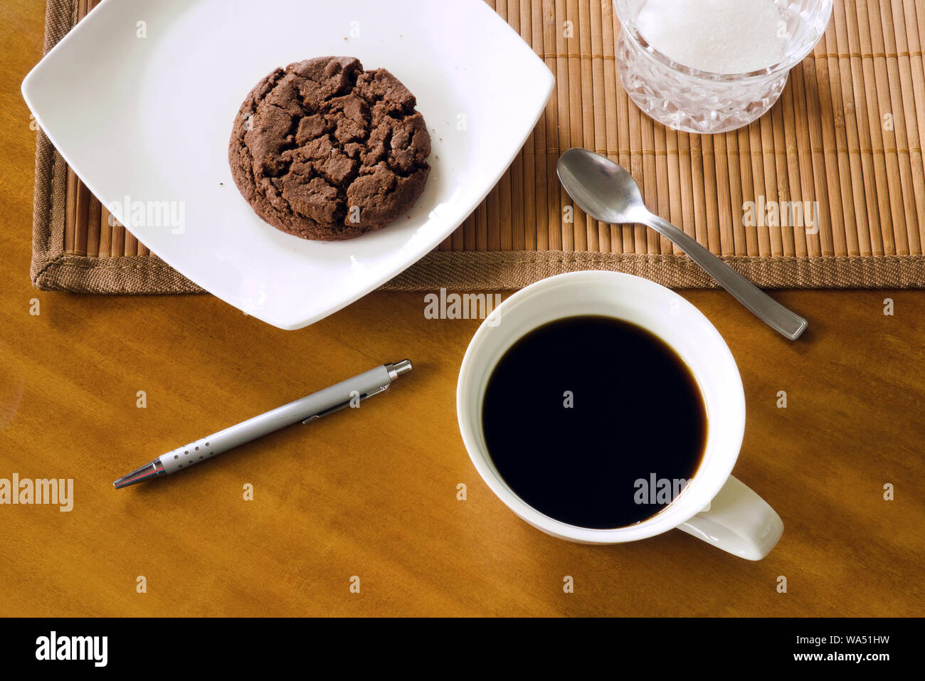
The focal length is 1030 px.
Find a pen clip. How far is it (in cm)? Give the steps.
Position in the image: (345, 403)
Endpoints: (302, 422), (388, 386)
Size in the image = sqrt((388 - 302)^2 + (422 - 386)^2) = 93 px
Actual size: about 3.8 cm
Depth = focal length * actual size / size in the image = 1030 * 3.8 / 93 = 42.1 cm
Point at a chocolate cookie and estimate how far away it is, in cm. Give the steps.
Position in the image: (329, 149)
Endpoints: (228, 147), (428, 149)
Size in the image = sqrt((428 - 228)^2 + (149 - 147)^2) = 200 px
Actual size: about 8.1 cm
Depth = focal length * actual size / size in the image = 1030 * 8.1 / 200 = 41.7 cm
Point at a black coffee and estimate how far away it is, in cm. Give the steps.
Position in the image: (595, 421)
Endpoints: (489, 382), (699, 462)
Size in the image = sqrt((699 - 489)^2 + (462 - 382)^2) = 225 px
Actual size: about 8.2 cm
Depth = focal length * actual size / size in the image = 1030 * 8.2 / 225 = 37.5 cm
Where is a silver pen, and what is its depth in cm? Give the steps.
Position in the image: (271, 423)
Endpoints: (113, 484), (410, 364)
Size in the image = sqrt((410 - 113)^2 + (484 - 364)^2) = 320 px
Actual size: about 12.9 cm
Depth = focal length * actual size / size in the image = 1030 * 12.9 / 320 = 41.5 cm
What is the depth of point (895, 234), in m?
0.430
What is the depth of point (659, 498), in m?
0.373
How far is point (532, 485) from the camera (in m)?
0.371
